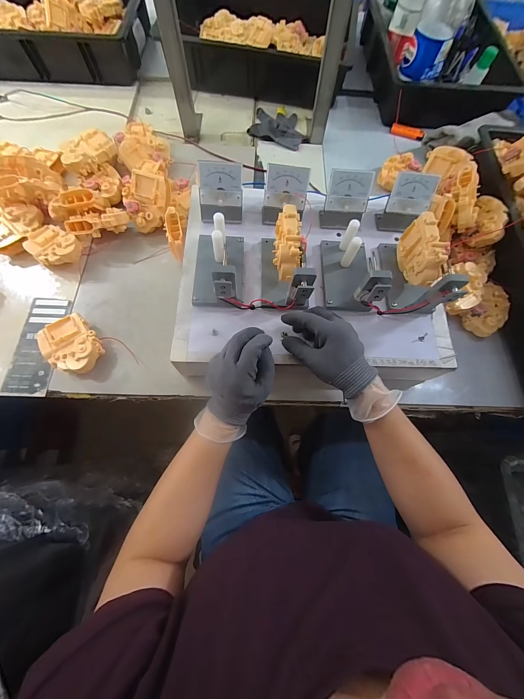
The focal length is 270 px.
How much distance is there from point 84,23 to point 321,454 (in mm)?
1247

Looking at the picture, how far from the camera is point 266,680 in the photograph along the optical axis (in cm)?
15.1

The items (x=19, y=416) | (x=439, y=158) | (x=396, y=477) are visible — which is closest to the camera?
(x=396, y=477)

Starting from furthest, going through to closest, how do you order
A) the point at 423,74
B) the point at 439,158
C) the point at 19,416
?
the point at 19,416 > the point at 423,74 > the point at 439,158

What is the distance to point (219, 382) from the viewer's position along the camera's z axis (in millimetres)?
326

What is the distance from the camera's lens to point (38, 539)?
1.317ft

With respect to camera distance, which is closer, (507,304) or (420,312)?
(420,312)

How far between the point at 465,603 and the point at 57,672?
0.945 feet

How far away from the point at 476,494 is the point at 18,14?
1.601 metres

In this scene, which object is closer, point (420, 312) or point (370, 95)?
point (420, 312)

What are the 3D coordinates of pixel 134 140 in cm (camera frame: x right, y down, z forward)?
(-25.7, -41.9, 54.4)

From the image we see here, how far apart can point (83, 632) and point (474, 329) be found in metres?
0.613

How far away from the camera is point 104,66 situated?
0.664 m

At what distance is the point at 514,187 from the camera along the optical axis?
19.19 inches

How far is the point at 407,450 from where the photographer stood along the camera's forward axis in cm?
31.1

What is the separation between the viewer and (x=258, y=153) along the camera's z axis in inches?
24.33

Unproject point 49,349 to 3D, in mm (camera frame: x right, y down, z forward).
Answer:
(-320, 0, 408)

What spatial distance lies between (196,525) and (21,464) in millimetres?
932

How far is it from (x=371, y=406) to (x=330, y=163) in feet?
1.989

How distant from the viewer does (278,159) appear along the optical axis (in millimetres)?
610

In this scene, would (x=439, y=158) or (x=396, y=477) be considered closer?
(x=396, y=477)

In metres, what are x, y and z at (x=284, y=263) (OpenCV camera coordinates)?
(0.028, -0.109, 0.343)

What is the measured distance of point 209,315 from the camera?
381 millimetres
